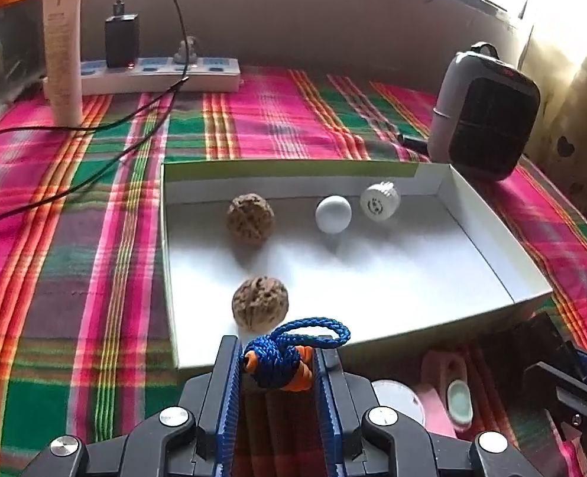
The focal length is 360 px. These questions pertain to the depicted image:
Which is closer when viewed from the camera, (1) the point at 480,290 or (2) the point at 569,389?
(2) the point at 569,389

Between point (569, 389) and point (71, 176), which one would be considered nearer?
point (569, 389)

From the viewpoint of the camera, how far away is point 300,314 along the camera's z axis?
0.200 metres

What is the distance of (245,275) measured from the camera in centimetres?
21.2

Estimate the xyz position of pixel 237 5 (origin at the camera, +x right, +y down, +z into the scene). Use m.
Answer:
(-0.086, -0.386, 0.509)

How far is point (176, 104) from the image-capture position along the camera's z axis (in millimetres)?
374

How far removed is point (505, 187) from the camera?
15.12 inches

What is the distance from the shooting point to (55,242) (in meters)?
0.204

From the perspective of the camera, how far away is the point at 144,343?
0.168 m

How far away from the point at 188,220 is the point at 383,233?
0.141m

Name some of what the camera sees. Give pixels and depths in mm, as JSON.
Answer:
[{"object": "tray", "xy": [482, 219], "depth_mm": 268}]

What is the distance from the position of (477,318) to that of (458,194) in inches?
5.81

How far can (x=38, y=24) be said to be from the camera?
1.337 feet

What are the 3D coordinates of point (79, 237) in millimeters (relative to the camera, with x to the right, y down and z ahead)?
(-141, -2, 211)

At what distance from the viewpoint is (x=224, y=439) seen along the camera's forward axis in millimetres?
71

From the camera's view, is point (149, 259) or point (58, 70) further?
point (58, 70)

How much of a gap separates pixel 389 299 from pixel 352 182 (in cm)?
10.2

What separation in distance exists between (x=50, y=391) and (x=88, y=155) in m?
0.215
